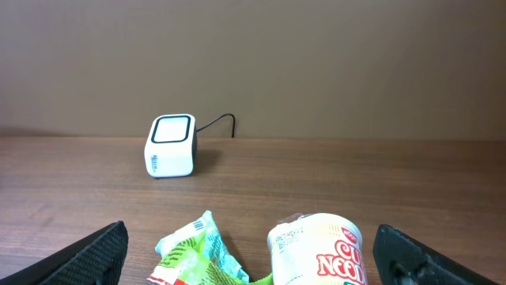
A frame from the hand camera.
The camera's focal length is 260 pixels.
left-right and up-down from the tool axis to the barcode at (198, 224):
Left: 6 centimetres; down: 15 centimetres
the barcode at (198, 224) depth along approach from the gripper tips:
17 centimetres
